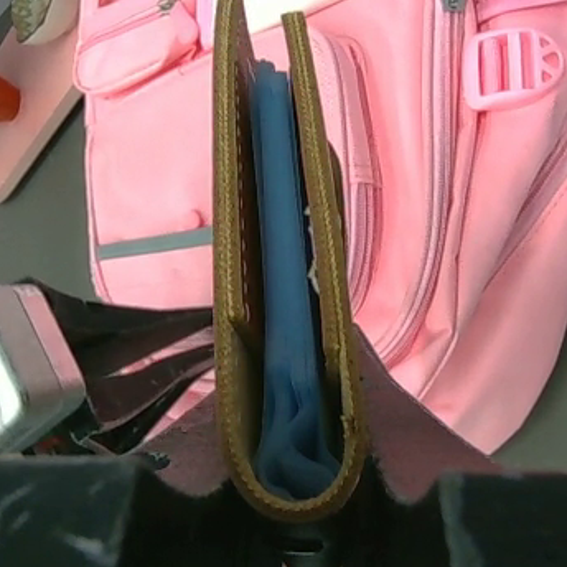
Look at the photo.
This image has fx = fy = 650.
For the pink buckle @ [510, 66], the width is 4.0 cm.
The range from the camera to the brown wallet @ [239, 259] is 8.6 cm.
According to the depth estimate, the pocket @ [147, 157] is 38.0 cm from the camera.
